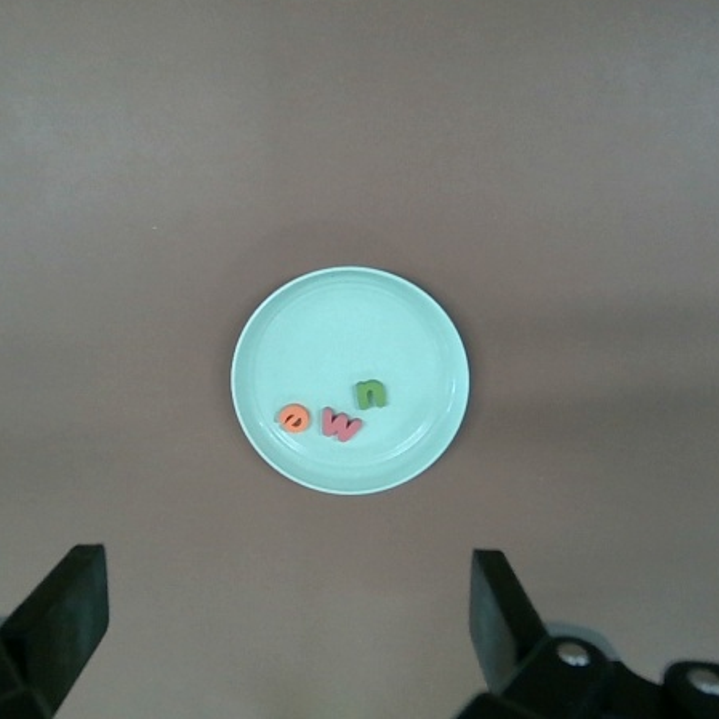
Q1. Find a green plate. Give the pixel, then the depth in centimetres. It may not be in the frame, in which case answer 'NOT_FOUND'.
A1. (300, 337), 52.9 centimeters

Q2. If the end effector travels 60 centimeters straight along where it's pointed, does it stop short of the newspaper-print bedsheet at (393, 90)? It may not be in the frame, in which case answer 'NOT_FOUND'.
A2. NOT_FOUND

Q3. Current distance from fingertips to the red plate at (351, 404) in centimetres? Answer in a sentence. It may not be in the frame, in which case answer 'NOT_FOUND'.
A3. NOT_FOUND

